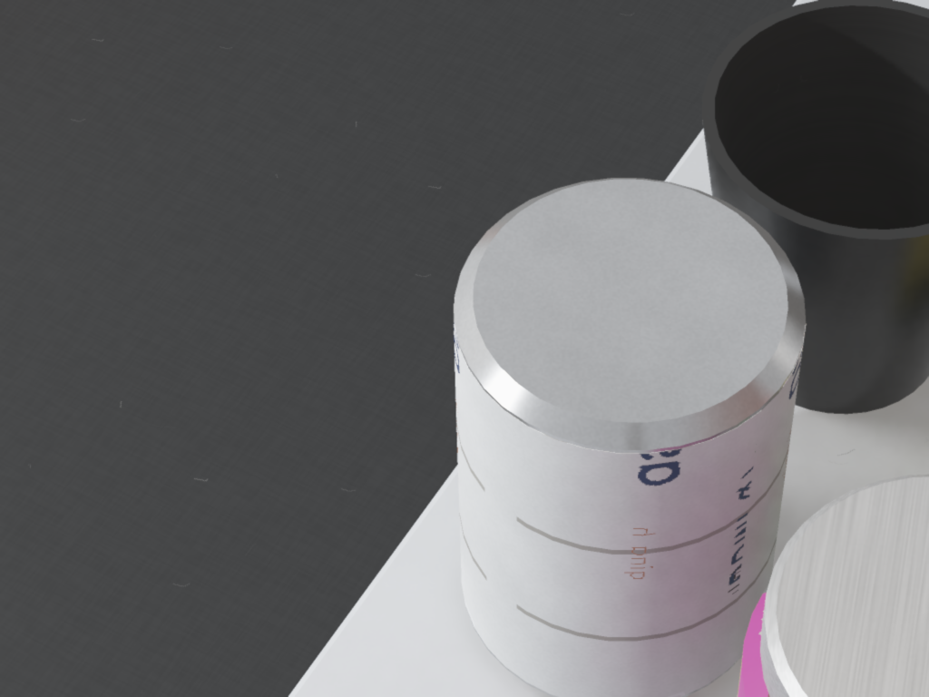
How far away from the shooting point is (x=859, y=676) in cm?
47.9

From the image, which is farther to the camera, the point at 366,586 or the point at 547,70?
the point at 547,70

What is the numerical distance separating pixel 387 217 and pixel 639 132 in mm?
183

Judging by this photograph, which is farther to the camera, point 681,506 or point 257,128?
point 257,128

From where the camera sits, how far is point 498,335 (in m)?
0.547

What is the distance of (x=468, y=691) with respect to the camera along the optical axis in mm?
622

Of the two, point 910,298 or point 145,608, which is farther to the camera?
point 145,608

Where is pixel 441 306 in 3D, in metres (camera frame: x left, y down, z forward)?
(0.015, -0.027, 1.678)

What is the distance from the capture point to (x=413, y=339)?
65.43 inches

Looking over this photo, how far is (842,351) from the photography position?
64.3cm

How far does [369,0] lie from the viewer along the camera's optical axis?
1.851 meters

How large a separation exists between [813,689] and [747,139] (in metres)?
0.214

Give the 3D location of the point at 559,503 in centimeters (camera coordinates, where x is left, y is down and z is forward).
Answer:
(-2.0, 3.2, 55.3)

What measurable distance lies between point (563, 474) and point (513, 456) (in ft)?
0.041

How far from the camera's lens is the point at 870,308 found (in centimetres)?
62.5

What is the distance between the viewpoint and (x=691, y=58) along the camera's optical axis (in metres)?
1.811

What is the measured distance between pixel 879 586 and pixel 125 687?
3.487 ft

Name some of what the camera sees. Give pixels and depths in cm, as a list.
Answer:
- cup (842, 161): 67.9 cm
